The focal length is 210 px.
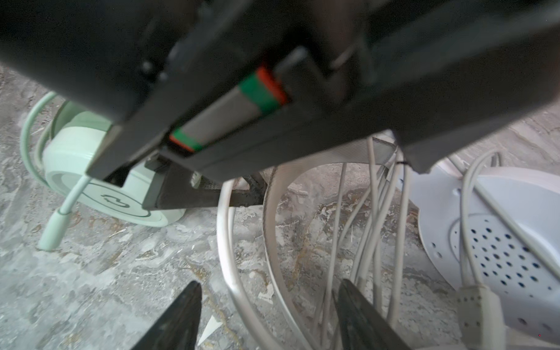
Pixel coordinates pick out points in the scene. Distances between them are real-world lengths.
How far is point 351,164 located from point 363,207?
0.050 m

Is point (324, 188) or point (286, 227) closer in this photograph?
point (286, 227)

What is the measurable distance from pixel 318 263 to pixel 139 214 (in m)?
0.155

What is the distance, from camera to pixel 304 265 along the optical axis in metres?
0.180

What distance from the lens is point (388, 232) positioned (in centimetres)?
19.8

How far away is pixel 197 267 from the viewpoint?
0.576ft

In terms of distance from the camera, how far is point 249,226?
0.643 ft

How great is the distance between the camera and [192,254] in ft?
0.593

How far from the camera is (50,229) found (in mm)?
111

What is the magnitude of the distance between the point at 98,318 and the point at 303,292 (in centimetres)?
16.1

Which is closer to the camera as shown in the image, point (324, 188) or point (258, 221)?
point (258, 221)

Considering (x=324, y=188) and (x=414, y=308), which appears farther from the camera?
(x=324, y=188)

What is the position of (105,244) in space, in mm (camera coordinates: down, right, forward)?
(60, -163, 183)

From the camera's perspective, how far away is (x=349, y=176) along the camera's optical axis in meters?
0.230

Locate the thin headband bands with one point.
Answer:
[234,287]

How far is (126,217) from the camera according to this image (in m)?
0.179

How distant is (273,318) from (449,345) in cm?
12.7

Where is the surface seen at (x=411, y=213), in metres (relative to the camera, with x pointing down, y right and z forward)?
(0.035, 0.127, 0.209)
